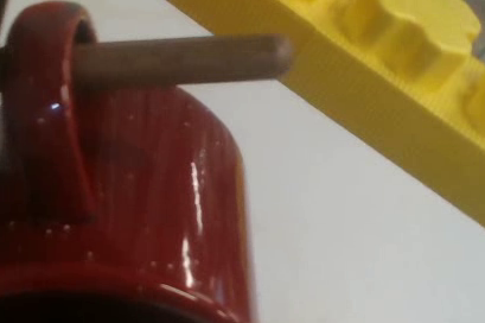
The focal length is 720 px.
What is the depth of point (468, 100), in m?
0.722
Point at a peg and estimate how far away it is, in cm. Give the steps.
Pixel: (179, 61)
Opposite edges: (72, 68), (292, 54)
Size in the image = √((292 - 72)² + (68 - 54)²) = 220 px
Physical size ≈ 4.5 cm
Depth = focal length · physical size / size in the image = 720 · 4.5 / 220 = 14.7 cm
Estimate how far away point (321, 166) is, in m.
0.416
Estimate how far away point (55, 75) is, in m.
0.145
